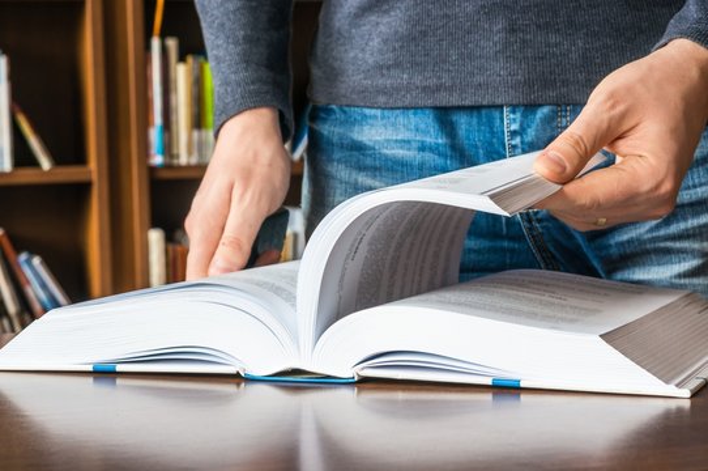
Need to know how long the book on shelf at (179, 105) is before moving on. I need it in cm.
~22.0 centimetres.
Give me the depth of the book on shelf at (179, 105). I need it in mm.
~2804 millimetres.
